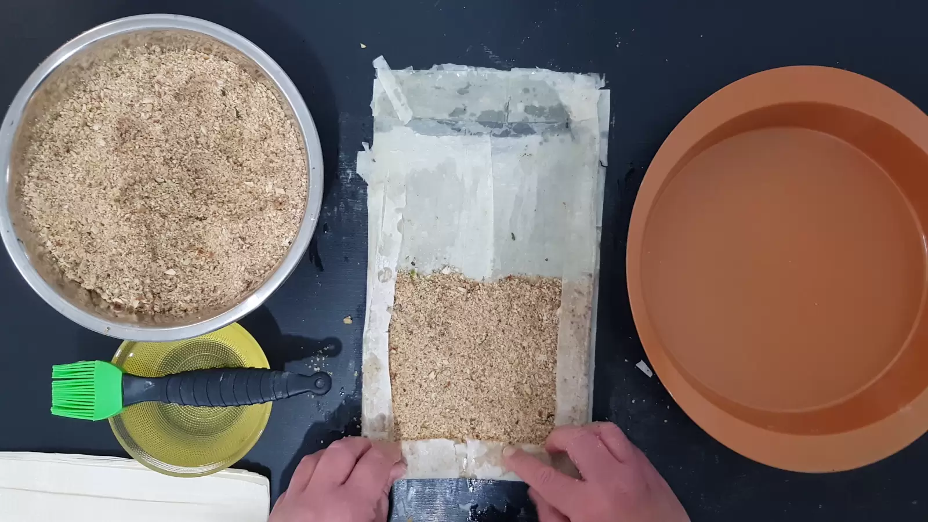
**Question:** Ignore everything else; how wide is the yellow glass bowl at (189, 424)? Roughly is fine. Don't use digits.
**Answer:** Twelve centimetres.

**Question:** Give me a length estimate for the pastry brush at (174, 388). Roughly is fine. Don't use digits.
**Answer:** Nineteen centimetres.

